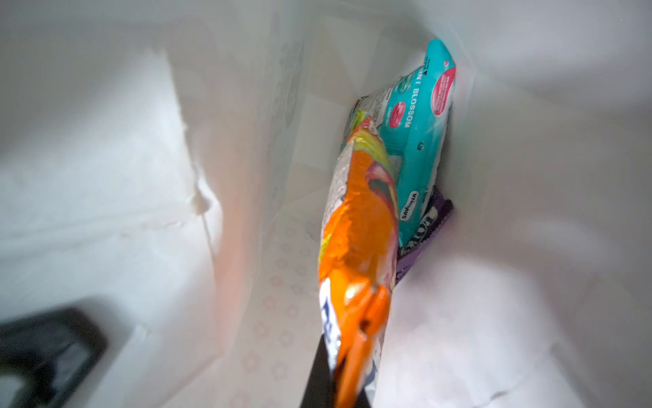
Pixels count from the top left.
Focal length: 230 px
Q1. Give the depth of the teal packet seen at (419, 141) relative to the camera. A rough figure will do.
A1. 17 centimeters

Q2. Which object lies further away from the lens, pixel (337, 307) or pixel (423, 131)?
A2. pixel (423, 131)

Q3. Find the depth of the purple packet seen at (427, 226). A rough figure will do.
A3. 17 centimeters

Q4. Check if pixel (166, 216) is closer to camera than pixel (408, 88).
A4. yes

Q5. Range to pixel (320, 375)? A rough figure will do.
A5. 7 centimeters

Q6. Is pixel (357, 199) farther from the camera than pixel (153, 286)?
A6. yes

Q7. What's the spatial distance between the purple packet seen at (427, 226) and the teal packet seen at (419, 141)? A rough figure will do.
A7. 6 centimeters

